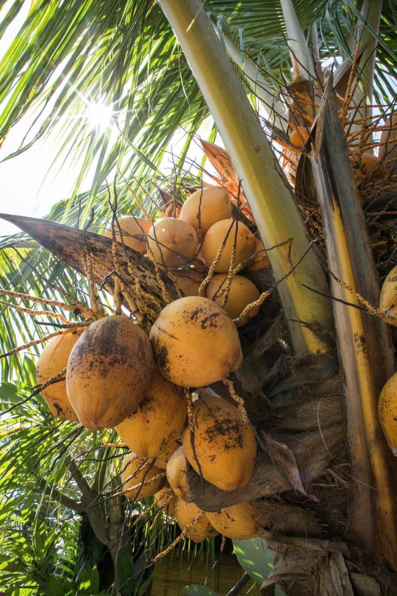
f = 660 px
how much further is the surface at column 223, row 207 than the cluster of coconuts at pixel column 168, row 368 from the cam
~0.55 meters
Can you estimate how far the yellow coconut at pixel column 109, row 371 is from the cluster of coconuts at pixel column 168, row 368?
~0.14 meters
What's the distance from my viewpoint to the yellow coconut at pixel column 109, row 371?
~1.30 meters
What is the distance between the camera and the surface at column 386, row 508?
~1.51 meters
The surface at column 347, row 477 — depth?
~1.53 meters
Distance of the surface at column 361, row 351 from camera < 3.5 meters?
Yes
